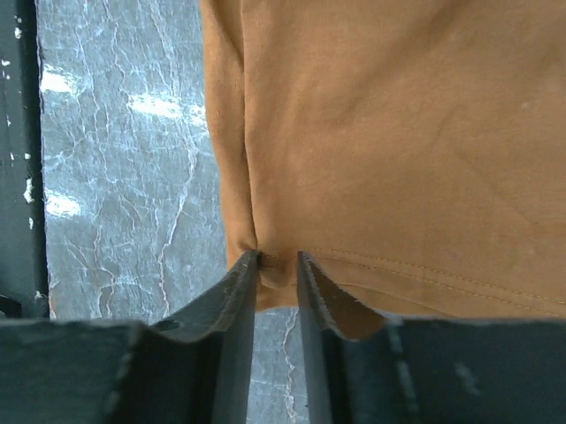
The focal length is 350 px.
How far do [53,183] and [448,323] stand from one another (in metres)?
0.187

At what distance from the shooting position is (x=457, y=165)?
13.5 centimetres

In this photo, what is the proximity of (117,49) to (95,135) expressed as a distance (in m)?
0.039

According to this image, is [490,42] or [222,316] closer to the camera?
[222,316]

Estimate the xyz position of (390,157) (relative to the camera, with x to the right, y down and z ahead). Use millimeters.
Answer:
(43, -22, 136)

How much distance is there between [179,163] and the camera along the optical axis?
155 millimetres

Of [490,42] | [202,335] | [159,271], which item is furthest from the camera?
[159,271]

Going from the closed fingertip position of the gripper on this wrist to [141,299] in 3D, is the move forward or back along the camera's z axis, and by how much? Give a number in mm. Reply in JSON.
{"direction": "forward", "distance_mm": 39}

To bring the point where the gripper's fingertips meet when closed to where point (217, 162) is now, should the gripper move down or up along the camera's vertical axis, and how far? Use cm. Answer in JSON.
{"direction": "up", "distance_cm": 4.3}

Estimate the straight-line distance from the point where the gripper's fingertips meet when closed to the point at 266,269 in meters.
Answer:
0.009

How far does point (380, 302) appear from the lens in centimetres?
16.2

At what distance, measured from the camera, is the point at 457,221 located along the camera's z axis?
0.468 ft

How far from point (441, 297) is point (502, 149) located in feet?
0.222

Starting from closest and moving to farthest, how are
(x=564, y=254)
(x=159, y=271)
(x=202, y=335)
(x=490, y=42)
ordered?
(x=202, y=335) < (x=490, y=42) < (x=564, y=254) < (x=159, y=271)

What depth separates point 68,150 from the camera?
0.160m

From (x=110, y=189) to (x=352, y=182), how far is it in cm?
11.3

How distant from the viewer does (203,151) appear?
0.151 meters

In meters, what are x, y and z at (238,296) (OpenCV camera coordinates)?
(-0.013, 0.026, 0.106)

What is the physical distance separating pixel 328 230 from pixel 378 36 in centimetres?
7.7

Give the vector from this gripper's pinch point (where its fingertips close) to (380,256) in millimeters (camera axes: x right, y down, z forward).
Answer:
(46, -1, 4)

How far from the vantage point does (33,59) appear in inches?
5.79

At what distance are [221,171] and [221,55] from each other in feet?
0.147

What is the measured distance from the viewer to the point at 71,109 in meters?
0.153

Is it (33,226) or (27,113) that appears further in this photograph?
(33,226)

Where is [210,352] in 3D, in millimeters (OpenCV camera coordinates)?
(-14, 28, 69)

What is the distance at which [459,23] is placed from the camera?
0.378ft

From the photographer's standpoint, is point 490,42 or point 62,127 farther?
point 62,127
